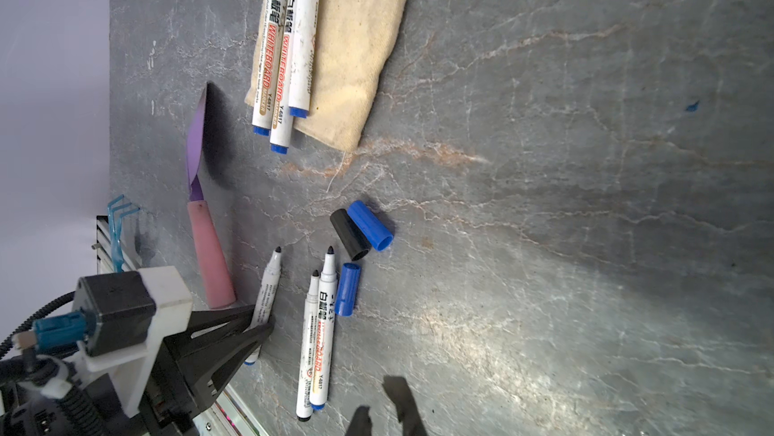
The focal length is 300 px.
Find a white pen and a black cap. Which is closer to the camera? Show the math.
White pen: pixel (309, 323), depth ≈ 23.4 cm
Black cap: pixel (351, 235), depth ≈ 20.4 cm
Depths: 20.4 < 23.4
Answer: black cap
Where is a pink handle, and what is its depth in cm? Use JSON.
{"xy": [207, 248], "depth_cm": 29.3}
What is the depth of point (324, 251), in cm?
23.5
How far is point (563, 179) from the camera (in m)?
0.142
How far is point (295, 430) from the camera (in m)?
0.281
